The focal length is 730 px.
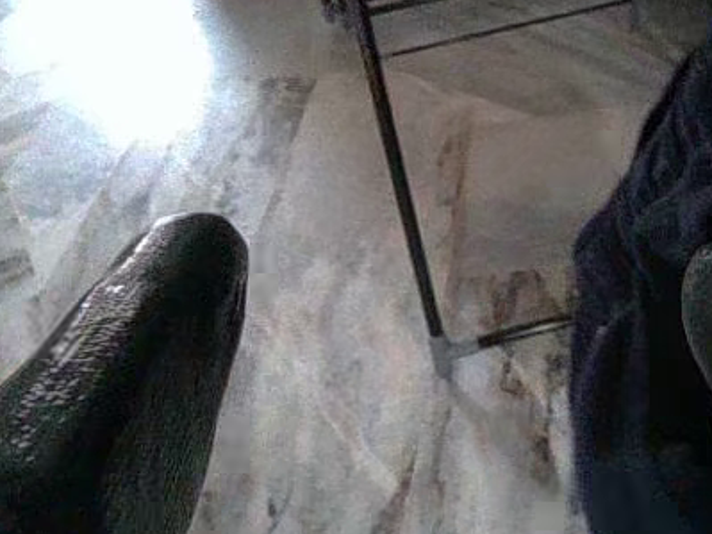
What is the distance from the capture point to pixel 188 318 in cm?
7.9

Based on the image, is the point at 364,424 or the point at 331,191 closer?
the point at 364,424

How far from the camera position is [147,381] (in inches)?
2.73

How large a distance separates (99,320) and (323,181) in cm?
104.6

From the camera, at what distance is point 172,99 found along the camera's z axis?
50.58 inches

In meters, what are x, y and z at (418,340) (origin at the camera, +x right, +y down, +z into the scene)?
(0.080, 0.091, 0.920)

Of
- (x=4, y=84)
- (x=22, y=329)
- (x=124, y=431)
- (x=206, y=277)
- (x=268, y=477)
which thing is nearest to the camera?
(x=124, y=431)

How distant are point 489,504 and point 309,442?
8.58 inches

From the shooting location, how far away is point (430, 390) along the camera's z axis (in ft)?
2.877

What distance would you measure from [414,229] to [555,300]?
23.7 centimetres

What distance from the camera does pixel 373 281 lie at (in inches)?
38.66

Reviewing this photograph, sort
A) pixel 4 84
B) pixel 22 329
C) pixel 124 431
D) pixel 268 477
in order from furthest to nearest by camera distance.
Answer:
pixel 4 84 → pixel 22 329 → pixel 268 477 → pixel 124 431

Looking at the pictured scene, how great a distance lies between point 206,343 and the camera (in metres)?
0.084

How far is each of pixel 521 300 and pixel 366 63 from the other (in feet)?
1.297

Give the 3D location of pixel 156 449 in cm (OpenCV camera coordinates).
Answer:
(-1.9, 1.7, 7.2)

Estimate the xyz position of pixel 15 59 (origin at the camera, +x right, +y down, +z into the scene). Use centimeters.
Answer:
(-64.8, -39.8, 143.0)

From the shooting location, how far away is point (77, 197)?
3.858 ft

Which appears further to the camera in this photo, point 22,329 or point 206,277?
point 22,329

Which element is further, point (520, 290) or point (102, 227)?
point (102, 227)

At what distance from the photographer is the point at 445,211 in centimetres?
102.9

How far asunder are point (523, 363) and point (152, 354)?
83.9 cm

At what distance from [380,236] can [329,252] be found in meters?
0.075

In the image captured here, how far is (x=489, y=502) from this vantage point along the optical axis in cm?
78.7
